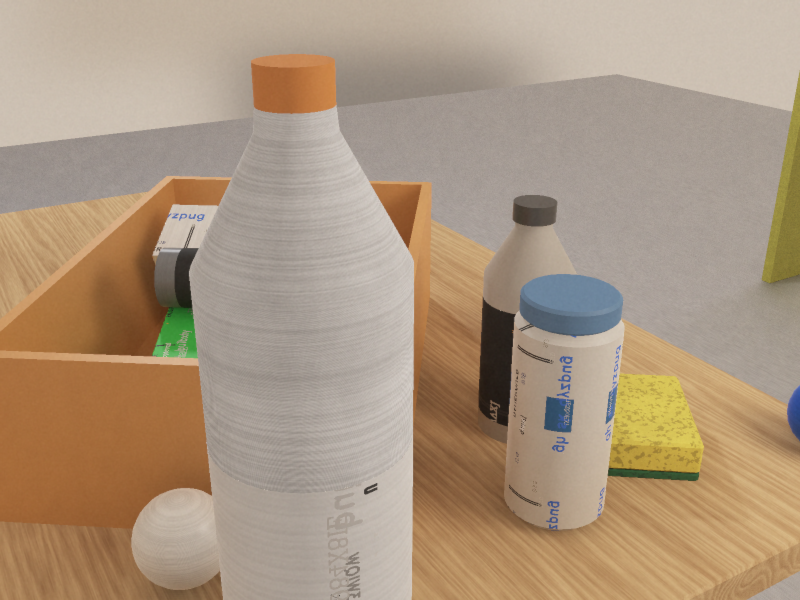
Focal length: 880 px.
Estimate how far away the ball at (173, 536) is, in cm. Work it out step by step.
Real size ≈ 5.4 cm
Endpoints: (168, 491), (179, 589)
Size in pixels = √((179 - 168)² + (589 - 491)²) = 99 px
Depth = focal length · real size / size in pixels = 880 · 5.4 / 99 = 48.0 cm
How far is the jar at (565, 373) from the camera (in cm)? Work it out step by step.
Real size ≈ 16.0 cm
Endpoints: (556, 530), (572, 274)
Size in pixels = √((572 - 556)² + (530 - 274)²) = 256 px
Depth = focal length · real size / size in pixels = 880 · 16.0 / 256 = 55.0 cm
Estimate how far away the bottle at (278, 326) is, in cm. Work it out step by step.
Real size ≈ 8.3 cm
Endpoints: (195, 326), (413, 326)
Size in pixels = 413 - 195 = 218 px
Depth = focal length · real size / size in pixels = 880 · 8.3 / 218 = 33.5 cm
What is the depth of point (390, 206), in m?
0.847
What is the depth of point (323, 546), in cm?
35.0
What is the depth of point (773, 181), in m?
4.029
